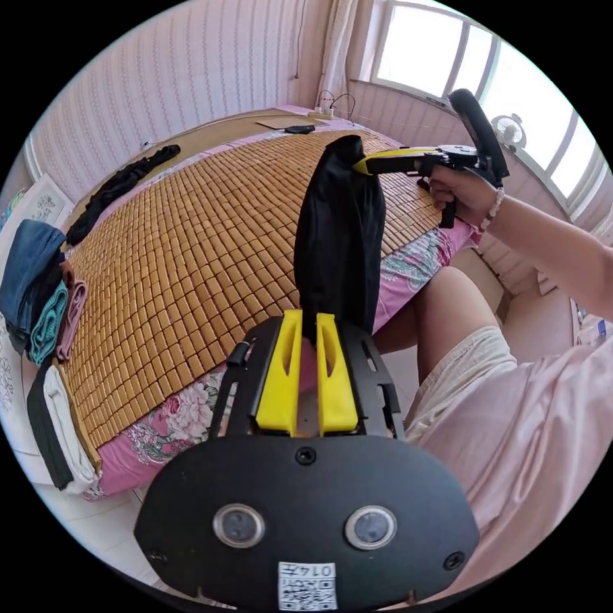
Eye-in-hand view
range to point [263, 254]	42.5 cm
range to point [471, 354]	26.2 cm
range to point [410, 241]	47.0 cm
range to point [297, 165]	62.1 cm
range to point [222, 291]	38.2 cm
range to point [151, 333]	32.9 cm
